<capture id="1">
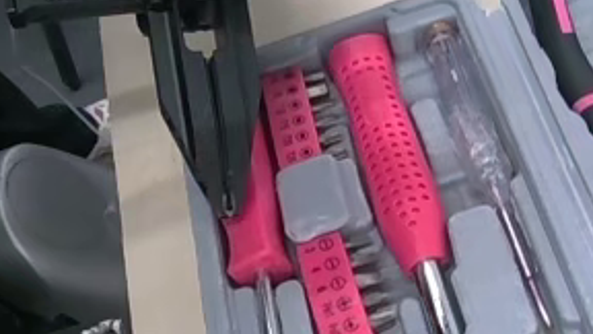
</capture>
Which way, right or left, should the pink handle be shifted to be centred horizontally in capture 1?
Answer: left
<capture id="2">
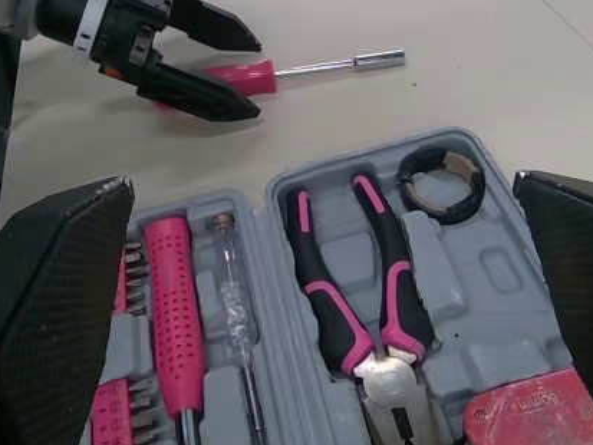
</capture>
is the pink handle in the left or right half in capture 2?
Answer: left
